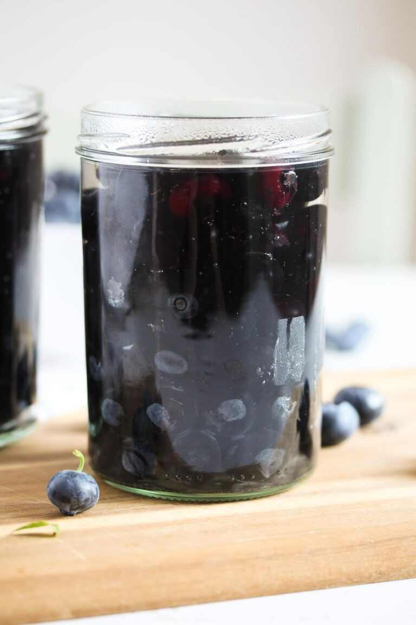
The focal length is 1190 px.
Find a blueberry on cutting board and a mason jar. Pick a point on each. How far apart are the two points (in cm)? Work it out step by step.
Blueberry on cutting board: pixel (73, 489), depth ~ 37.3 cm
Mason jar: pixel (205, 294), depth ~ 36.8 cm
Offset across the image ~ 7.4 cm
Depth offset = 37.3 - 36.8 = 0.5 cm
Total distance = sqrt(offset across the image**2 + depth offset**2) = sqrt(7.4**2 + 0.5**2) = 7.4 cm
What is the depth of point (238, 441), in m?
0.378
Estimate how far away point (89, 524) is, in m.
0.371
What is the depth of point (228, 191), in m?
0.360
